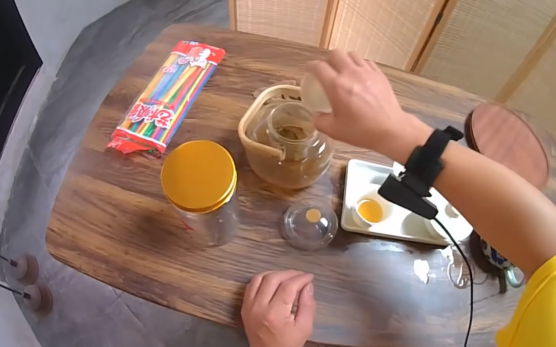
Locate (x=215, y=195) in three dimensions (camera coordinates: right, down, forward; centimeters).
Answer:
(-6.7, 2.4, 33.0)

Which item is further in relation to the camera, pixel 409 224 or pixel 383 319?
pixel 409 224

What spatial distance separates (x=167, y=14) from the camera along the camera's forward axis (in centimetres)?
175.8

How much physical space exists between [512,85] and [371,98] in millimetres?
1187

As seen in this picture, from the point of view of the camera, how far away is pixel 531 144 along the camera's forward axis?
579mm

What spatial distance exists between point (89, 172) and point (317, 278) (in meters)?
0.441

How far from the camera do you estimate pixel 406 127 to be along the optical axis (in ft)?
1.013

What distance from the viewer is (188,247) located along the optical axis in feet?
1.470

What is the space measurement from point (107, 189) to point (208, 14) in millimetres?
1834

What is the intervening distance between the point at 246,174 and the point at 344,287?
0.240m

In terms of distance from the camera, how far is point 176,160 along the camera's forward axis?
33.6 centimetres

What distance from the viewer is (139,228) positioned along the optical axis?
45.3 centimetres

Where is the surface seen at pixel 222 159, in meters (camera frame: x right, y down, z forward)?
(-0.061, -0.015, 0.342)

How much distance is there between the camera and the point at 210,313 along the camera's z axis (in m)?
0.399

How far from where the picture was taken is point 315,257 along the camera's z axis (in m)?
0.453

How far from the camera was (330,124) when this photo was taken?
36.9cm

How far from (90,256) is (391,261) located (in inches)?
18.72

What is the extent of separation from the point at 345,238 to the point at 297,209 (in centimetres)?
8.7

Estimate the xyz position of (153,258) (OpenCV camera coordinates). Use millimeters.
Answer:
(-187, 128, 434)
